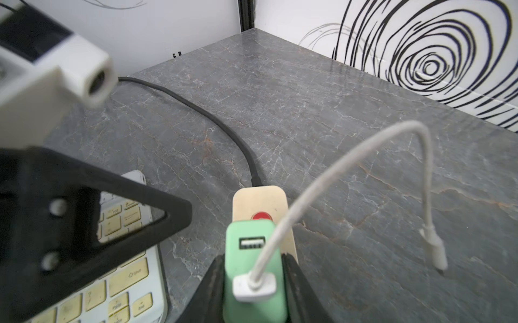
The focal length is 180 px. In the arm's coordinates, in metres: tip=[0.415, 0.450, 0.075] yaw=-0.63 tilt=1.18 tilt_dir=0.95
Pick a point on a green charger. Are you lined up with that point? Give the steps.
Green charger: pixel (249, 233)
Where the gripper would land, going straight down: (254, 263)
Error right in the image ≈ -0.003 m
Error up in the image ≈ 0.007 m
Image right, in the arm's axes = (cos(yaw), sin(yaw)) = (cos(-0.63), sin(-0.63)) = (0.808, -0.589)
Image up, in the arm's axes = (-sin(yaw), cos(yaw)) = (0.589, 0.808)
Move = error right · image right + error up · image up = -0.003 · (0.808, -0.589) + 0.007 · (0.589, 0.808) = (0.002, 0.007) m
New position = tip + move = (0.415, 0.450) + (0.002, 0.007) = (0.417, 0.457) m
Distance to move = √(0.002² + 0.007²) = 0.007 m
Lined up (within 0.02 m)? 0.007 < 0.02, so yes
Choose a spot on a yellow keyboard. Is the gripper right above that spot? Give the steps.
Yellow keyboard: pixel (125, 296)
Where the gripper would land, going straight down: (254, 263)
Error right in the image ≈ -0.101 m
Error up in the image ≈ -0.008 m
Image right, in the arm's axes = (cos(yaw), sin(yaw)) = (cos(-0.63), sin(-0.63)) = (0.808, -0.589)
Image up, in the arm's axes = (-sin(yaw), cos(yaw)) = (0.589, 0.808)
Move = error right · image right + error up · image up = -0.101 · (0.808, -0.589) + (-0.008) · (0.589, 0.808) = (-0.086, 0.053) m
New position = tip + move = (0.415, 0.450) + (-0.086, 0.053) = (0.329, 0.503) m
Distance to move = √((-0.086)² + 0.053²) = 0.101 m
Lined up (within 0.02 m)? 0.101 ≥ 0.02, so no
